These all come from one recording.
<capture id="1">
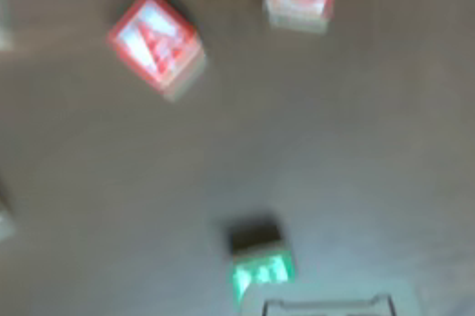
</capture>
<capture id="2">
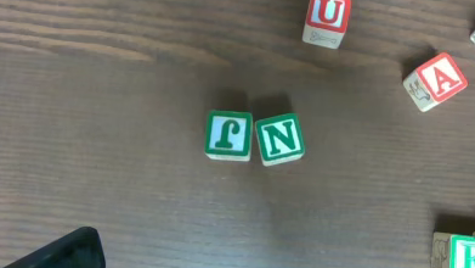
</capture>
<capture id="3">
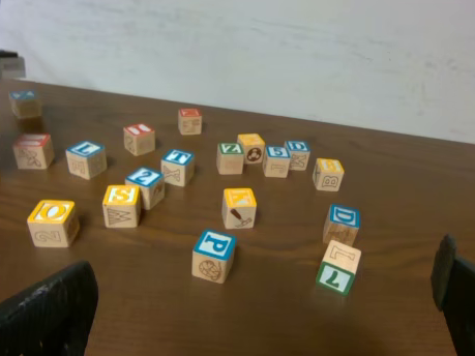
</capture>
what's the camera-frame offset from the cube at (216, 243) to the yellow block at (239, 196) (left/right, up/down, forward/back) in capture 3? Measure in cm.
right by 1.6, up by 3.6, forward by 5.7
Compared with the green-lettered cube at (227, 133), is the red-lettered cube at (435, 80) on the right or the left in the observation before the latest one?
right
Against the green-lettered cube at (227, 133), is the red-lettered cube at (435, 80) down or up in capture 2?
up
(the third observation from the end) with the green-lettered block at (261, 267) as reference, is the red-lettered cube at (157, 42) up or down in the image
up
